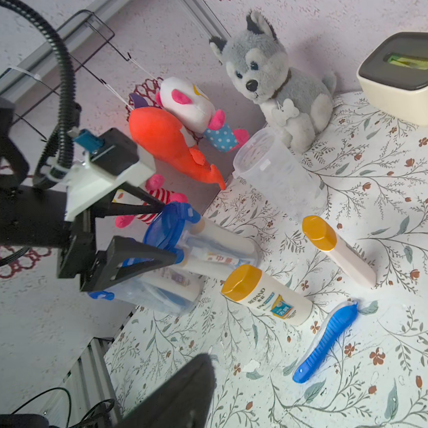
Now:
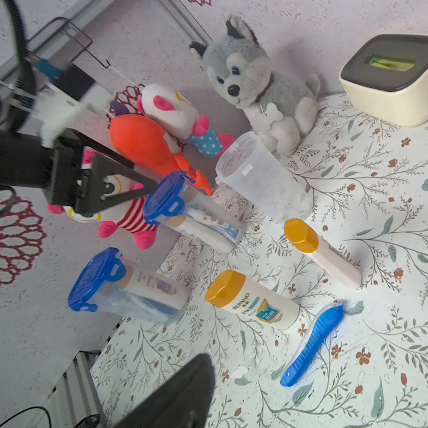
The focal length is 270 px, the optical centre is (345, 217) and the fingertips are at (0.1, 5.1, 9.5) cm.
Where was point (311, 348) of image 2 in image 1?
[324, 346]
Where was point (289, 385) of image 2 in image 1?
[301, 381]
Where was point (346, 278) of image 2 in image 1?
[361, 277]
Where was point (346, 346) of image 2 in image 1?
[360, 345]
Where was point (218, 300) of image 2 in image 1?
[234, 294]
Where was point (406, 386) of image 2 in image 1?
[422, 389]
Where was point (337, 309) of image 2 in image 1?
[351, 308]
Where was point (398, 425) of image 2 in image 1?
out of view
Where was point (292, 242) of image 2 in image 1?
[310, 239]
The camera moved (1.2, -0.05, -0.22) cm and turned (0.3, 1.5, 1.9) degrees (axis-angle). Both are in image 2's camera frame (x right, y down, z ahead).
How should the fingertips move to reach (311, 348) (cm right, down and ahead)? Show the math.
Match in image 1: (324, 346)
Lens distortion: small
With the camera's turn undone = (324, 346) rotated by (-0.3, -1.5, -1.9) degrees = (321, 349)
Disparity in x = 321 − 311 = 10 px
Pixels from centre = 321 − 345 = -24 px
Depth = (focal length × move right − pixels from centre × move ahead) / disparity = (270 × 1.2 − (-24) × (-0.22)) / 10 = (324 − 5.28) / 10 = 318.72 / 10 = 31.9 cm
Right of the camera ≈ -4.1 cm
Down from the camera ≈ 14.5 cm
From the fingertips = (right, down, depth) − fingertips = (-4.1, 14.5, 31.9) − (0.1, 5.1, 9.5) = (-4.2, 9.4, 22.4) cm
Between the fingers? no
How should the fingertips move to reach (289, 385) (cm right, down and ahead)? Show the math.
Match in image 1: (301, 381)
Lens distortion: small
With the camera's turn undone = (301, 381) rotated by (-0.3, -1.5, -1.9) degrees = (299, 385)
Disparity in x = 299 − 289 = 10 px
Pixels from centre = 299 − 345 = -46 px
Depth = (focal length × move right − pixels from centre × move ahead) / disparity = (270 × 1.2 − (-46) × (-0.22)) / 10 = (324 − 10.12) / 10 = 313.88 / 10 = 31.4 cm
Right of the camera ≈ -6.6 cm
Down from the camera ≈ 18.2 cm
From the fingertips = (right, down, depth) − fingertips = (-6.6, 18.2, 31.4) − (0.1, 5.1, 9.5) = (-6.7, 13.1, 21.9) cm
Between the fingers? no
